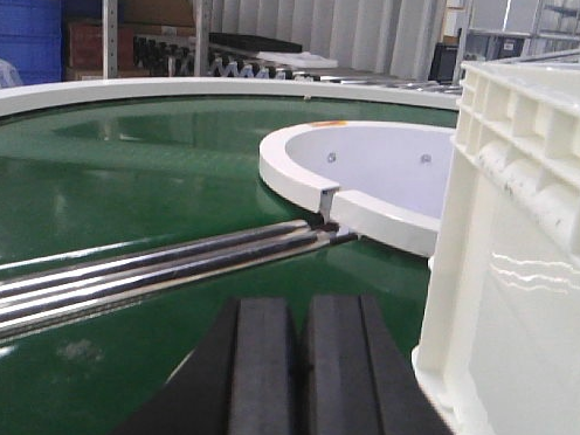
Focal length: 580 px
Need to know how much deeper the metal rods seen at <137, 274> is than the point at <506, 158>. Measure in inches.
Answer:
about 9.7 in
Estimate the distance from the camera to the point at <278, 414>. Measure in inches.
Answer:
about 3.4 in
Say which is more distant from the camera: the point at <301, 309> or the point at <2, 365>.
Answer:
the point at <301, 309>
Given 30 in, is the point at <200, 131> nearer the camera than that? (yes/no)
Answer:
no
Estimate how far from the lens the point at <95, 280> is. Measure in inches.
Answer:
about 20.7 in
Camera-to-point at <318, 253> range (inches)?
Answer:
about 24.5 in
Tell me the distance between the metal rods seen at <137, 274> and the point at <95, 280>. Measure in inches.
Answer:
about 1.5 in
